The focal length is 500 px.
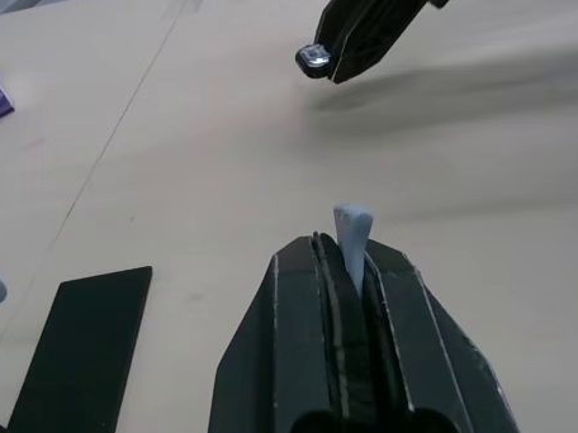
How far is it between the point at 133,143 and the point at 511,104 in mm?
264

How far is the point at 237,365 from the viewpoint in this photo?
2.58 inches

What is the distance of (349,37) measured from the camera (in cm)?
30.8

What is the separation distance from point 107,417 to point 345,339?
18.4 cm

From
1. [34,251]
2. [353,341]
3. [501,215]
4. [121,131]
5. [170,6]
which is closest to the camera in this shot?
[353,341]

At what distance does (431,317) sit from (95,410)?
7.71 inches

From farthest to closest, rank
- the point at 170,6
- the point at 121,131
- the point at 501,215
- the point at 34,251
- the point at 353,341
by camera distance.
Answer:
the point at 170,6, the point at 121,131, the point at 34,251, the point at 501,215, the point at 353,341

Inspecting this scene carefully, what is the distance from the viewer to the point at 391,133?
1.002 feet

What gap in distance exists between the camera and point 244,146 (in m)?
0.338

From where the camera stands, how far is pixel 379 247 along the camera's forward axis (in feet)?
0.270

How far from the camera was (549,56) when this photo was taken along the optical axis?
0.324 meters

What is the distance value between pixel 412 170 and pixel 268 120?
0.120m

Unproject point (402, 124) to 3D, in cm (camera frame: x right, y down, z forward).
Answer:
(7.0, -5.7, 30.9)

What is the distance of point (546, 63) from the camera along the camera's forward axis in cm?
31.9

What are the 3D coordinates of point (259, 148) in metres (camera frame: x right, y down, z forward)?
(-0.020, -0.045, 0.330)

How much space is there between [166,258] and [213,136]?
0.371ft

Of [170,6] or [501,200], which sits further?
[170,6]

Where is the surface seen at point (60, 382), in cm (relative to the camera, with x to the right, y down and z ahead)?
(-10.7, 7.8, 23.3)

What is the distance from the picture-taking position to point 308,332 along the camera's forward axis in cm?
6.4

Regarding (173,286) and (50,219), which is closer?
(173,286)

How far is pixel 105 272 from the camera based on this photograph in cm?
28.2

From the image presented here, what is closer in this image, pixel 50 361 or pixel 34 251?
pixel 50 361

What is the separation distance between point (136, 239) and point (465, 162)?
0.637 feet
